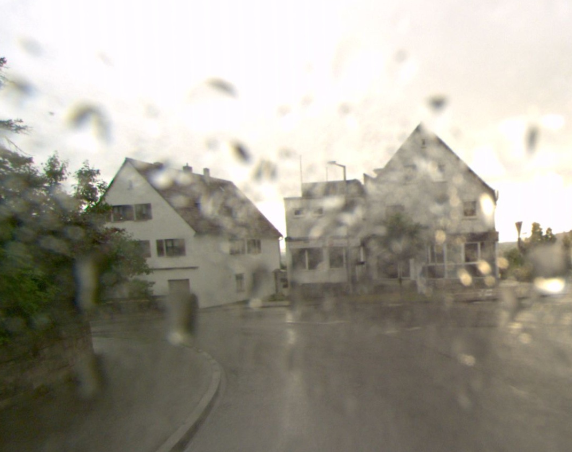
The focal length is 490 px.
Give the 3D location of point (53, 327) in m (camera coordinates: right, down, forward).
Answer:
(-4.10, 1.99, 10.60)

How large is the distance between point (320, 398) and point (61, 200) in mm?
11095

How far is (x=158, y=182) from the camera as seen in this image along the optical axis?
4248 centimetres

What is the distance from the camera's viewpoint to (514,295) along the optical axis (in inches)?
822

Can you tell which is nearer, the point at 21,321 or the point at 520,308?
the point at 21,321

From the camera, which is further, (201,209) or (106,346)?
(201,209)

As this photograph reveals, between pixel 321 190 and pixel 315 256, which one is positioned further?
pixel 315 256

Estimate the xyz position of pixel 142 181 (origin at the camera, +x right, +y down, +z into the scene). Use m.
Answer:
(-9.76, -3.05, 41.92)

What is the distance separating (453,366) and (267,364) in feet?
15.3

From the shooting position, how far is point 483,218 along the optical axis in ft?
103

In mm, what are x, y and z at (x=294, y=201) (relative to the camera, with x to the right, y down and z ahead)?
(989, -1688, 35939)

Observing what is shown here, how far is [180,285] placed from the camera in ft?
133

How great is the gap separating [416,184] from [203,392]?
90.9 feet

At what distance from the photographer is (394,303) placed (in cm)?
2420

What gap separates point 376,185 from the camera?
34.8m

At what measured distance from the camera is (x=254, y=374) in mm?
10402

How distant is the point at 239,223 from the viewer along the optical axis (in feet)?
152

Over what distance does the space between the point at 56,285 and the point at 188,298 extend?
2740 centimetres

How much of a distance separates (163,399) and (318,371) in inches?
110

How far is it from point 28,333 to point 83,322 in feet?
12.5

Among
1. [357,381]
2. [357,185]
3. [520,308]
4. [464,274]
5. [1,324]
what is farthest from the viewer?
[357,185]

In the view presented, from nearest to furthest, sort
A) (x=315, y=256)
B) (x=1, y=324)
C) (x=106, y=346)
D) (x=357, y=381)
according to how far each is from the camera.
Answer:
1. (x=357, y=381)
2. (x=1, y=324)
3. (x=106, y=346)
4. (x=315, y=256)

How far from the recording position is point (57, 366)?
10.2 meters
